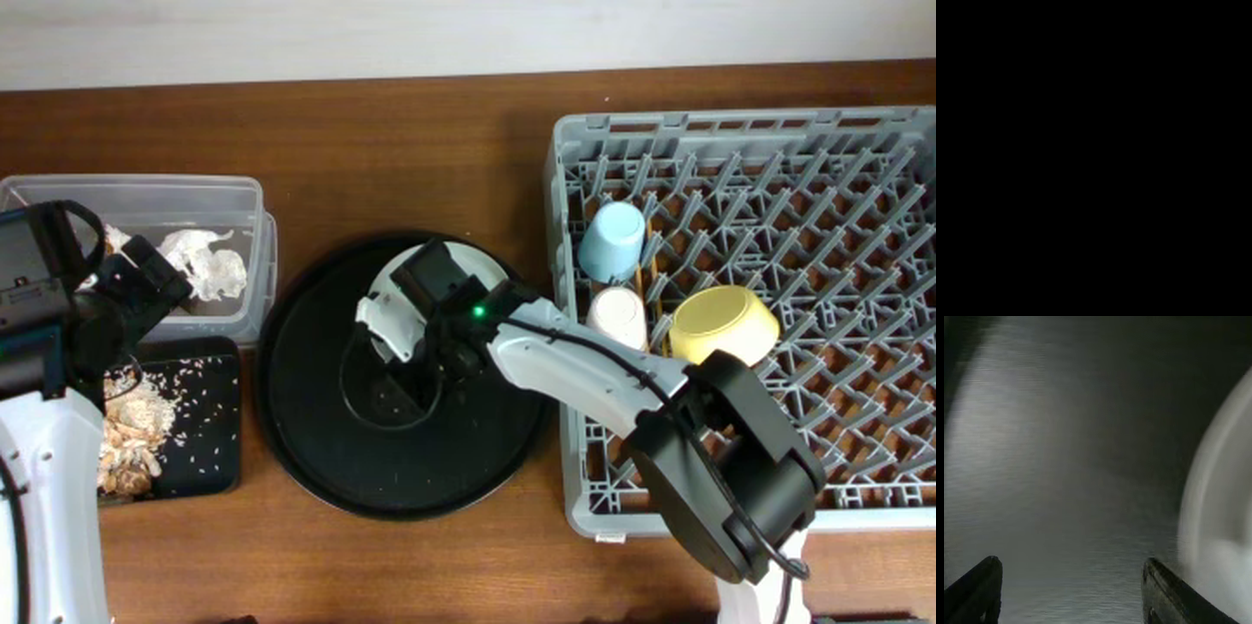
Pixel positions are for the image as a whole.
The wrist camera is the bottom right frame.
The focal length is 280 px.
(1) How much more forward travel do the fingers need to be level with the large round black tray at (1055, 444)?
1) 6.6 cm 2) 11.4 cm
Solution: 1) 6.6 cm
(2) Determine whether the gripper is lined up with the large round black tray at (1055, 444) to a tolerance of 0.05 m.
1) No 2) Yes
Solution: 2) Yes
